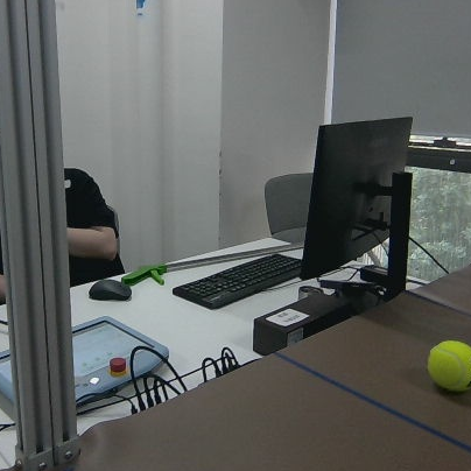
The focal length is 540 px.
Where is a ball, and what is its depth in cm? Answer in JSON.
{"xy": [454, 363], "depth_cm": 73.6}
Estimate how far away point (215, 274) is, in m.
1.463
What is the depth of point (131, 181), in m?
2.833
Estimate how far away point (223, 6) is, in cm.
237.6
